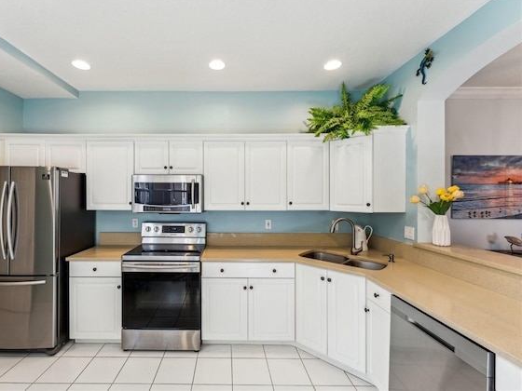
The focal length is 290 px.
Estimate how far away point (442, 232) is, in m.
2.350
